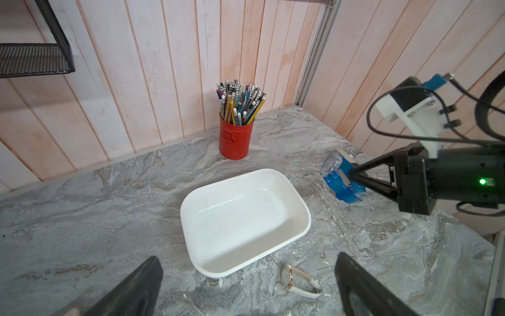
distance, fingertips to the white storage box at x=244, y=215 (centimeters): 31
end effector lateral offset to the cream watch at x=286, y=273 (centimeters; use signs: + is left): -7
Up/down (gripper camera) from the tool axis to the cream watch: down
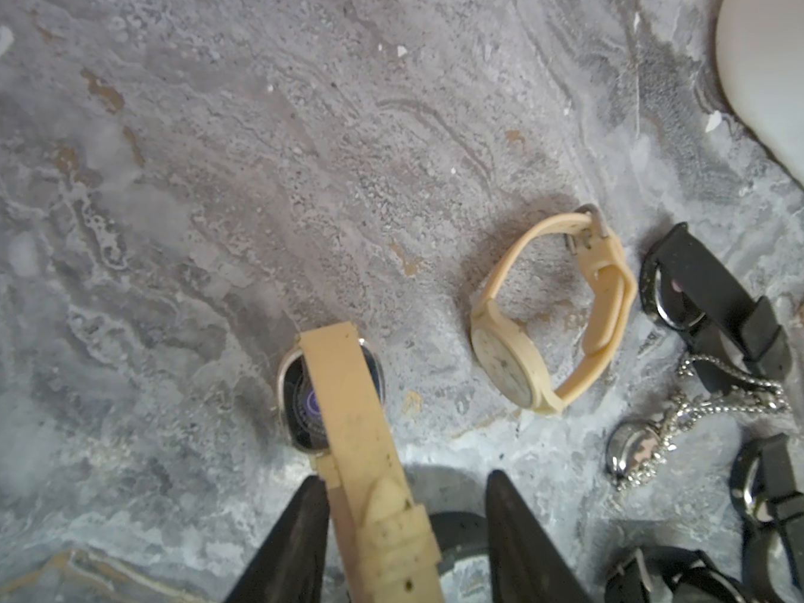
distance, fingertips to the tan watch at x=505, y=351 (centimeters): 5
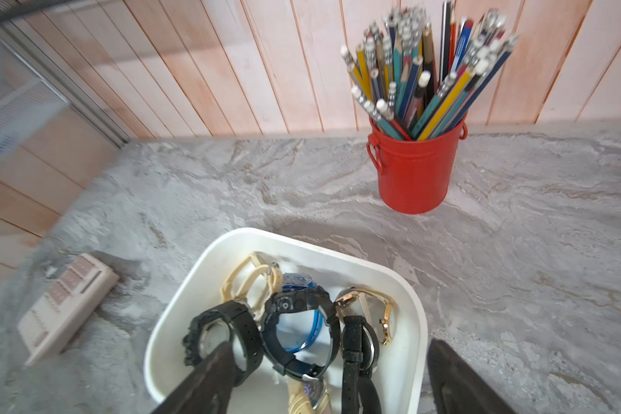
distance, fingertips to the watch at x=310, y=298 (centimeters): 13
